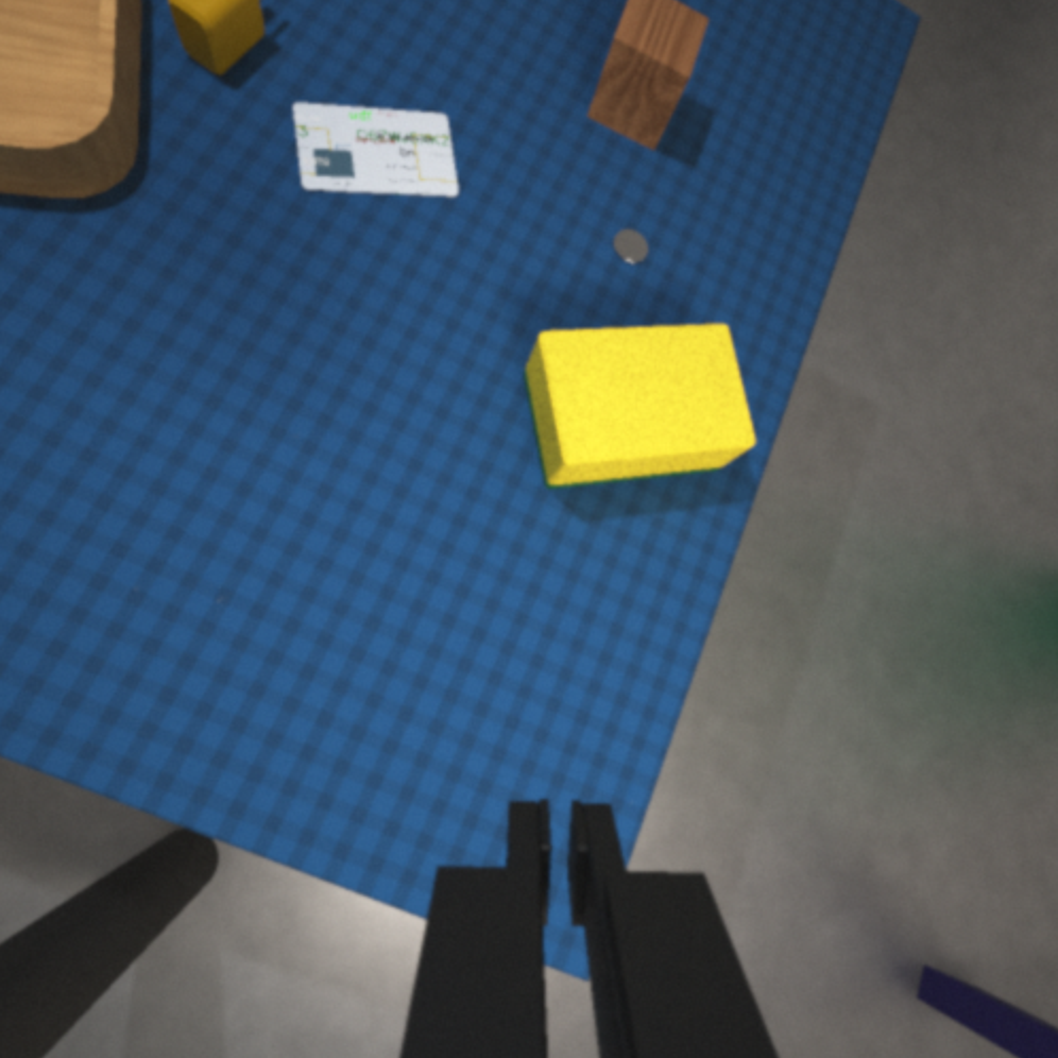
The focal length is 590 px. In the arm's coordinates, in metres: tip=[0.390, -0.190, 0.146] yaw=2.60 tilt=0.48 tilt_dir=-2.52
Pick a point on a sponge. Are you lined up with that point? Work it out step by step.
Sponge: pixel (636, 402)
Spot straight below the gripper: (462, 751)
Offset right in the image ≈ 0.076 m
Offset up in the image ≈ 0.176 m
Image right, in the arm's axes = (cos(yaw), sin(yaw)) = (cos(2.60), sin(2.60)) = (-0.857, 0.516)
Image up, in the arm's axes = (-sin(yaw), cos(yaw)) = (-0.516, -0.857)
Move = offset right × image right + offset up × image up = 0.076 × (-0.857, 0.516) + 0.176 × (-0.516, -0.857) = (-0.156, -0.112) m
Goal = tip + move = (0.390, -0.190) + (-0.156, -0.112) = (0.234, -0.302) m
Distance to move = √((-0.156)² + (-0.112)²) = 0.192 m
Lined up (within 0.02 m)? 0.192 ≥ 0.02, so no
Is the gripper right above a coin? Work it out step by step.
Coin: pixel (629, 247)
Spot straight below the gripper: (462, 751)
Offset right in the image ≈ 0.088 m
Offset up in the image ≈ 0.299 m
Image right, in the arm's axes = (cos(yaw), sin(yaw)) = (cos(2.60), sin(2.60)) = (-0.857, 0.516)
Image up, in the arm's axes = (-sin(yaw), cos(yaw)) = (-0.516, -0.857)
Move = offset right × image right + offset up × image up = 0.088 × (-0.857, 0.516) + 0.299 × (-0.516, -0.857) = (-0.230, -0.211) m
Goal = tip + move = (0.390, -0.190) + (-0.230, -0.211) = (0.160, -0.401) m
Distance to move = √((-0.230)² + (-0.211)²) = 0.312 m
Lined up (within 0.02 m)? 0.312 ≥ 0.02, so no
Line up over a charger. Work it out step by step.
Charger: pixel (217, 26)
Spot straight below the gripper: (462, 751)
Offset right in the image ≈ -0.144 m
Offset up in the image ≈ 0.358 m
Image right, in the arm's axes = (cos(yaw), sin(yaw)) = (cos(2.60), sin(2.60)) = (-0.857, 0.516)
Image up, in the arm's axes = (-sin(yaw), cos(yaw)) = (-0.516, -0.857)
Move = offset right × image right + offset up × image up = -0.144 × (-0.857, 0.516) + 0.358 × (-0.516, -0.857) = (-0.061, -0.381) m
Goal = tip + move = (0.390, -0.190) + (-0.061, -0.381) = (0.329, -0.571) m
Distance to move = √((-0.061)² + (-0.381)²) = 0.386 m
Lined up before moving (within 0.02 m)? 0.386 ≥ 0.02, so no
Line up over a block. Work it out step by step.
Block: pixel (646, 66)
Spot straight below the gripper: (462, 751)
Offset right in the image ≈ 0.082 m
Offset up in the image ≈ 0.382 m
Image right, in the arm's axes = (cos(yaw), sin(yaw)) = (cos(2.60), sin(2.60)) = (-0.857, 0.516)
Image up, in the arm's axes = (-sin(yaw), cos(yaw)) = (-0.516, -0.857)
Move = offset right × image right + offset up × image up = 0.082 × (-0.857, 0.516) + 0.382 × (-0.516, -0.857) = (-0.267, -0.285) m
Goal = tip + move = (0.390, -0.190) + (-0.267, -0.285) = (0.123, -0.475) m
Distance to move = √((-0.267)² + (-0.285)²) = 0.391 m
Lined up before moving (within 0.02 m)? 0.391 ≥ 0.02, so no
